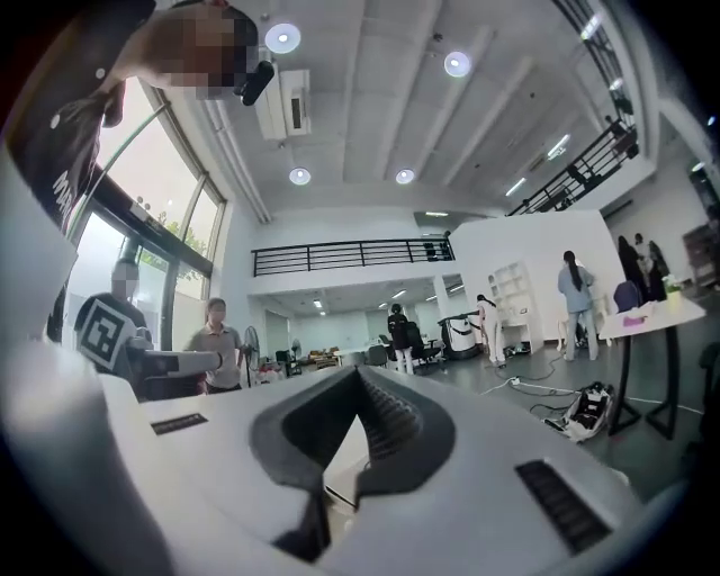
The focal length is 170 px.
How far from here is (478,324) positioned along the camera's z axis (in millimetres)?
3699

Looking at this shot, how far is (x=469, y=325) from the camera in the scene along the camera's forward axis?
367.5 cm

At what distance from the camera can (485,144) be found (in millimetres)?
3794

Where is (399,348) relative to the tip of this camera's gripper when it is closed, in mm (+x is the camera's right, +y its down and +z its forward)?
(747, 1205, 3009)

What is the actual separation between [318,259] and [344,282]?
3.341ft

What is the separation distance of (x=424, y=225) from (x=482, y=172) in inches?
124.65

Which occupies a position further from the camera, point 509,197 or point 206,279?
point 509,197

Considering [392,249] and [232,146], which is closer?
[232,146]

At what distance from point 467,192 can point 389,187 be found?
357.1 centimetres

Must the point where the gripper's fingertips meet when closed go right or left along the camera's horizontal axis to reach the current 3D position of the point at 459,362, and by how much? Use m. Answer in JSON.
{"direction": "right", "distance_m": 2.196}

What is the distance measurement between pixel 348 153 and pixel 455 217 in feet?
17.188

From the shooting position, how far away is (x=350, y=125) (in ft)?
11.449

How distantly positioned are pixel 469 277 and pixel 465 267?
0.343 meters

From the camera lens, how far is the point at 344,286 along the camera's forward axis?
4.309m

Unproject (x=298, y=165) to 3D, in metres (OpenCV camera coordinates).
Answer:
(-1.874, -3.495, 4.310)

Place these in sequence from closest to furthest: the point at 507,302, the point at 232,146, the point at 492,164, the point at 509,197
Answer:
the point at 232,146 → the point at 507,302 → the point at 492,164 → the point at 509,197

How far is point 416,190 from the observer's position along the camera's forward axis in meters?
5.739

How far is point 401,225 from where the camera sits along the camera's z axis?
17.494 ft

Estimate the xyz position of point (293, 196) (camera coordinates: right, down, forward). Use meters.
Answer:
(-2.215, -2.809, 4.933)

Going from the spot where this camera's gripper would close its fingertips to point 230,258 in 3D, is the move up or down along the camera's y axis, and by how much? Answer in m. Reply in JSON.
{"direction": "up", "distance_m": 0.586}

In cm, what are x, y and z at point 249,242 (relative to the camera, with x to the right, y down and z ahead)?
(-302.8, -109.6, 403.2)

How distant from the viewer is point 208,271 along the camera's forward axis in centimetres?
265.2

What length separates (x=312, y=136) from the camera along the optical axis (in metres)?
3.540

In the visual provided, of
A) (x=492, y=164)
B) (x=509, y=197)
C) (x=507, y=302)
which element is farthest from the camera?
(x=509, y=197)

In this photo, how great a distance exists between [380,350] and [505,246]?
3.612 meters

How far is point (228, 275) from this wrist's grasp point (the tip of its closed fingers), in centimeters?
401.6

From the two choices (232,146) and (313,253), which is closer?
(232,146)
